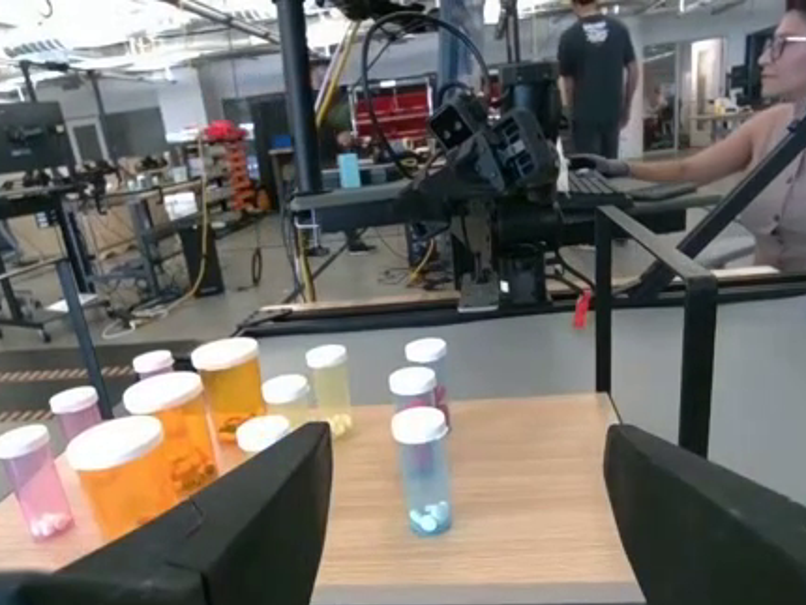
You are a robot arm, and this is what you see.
Q1. Quick one: fingertip distance to the white cap seen at [113, 442] (millimetres)?
A1. 262 mm

